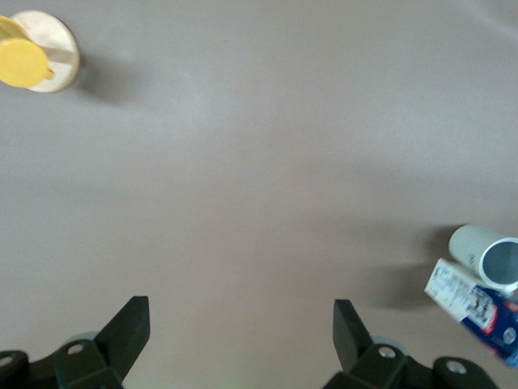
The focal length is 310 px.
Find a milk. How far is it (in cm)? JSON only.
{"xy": [477, 306], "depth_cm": 48.6}
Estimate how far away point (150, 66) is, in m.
0.544
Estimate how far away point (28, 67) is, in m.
0.416
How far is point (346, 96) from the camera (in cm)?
54.6
